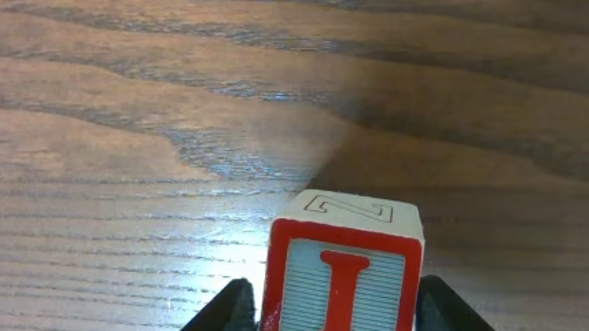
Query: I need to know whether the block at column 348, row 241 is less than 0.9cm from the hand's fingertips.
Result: No.
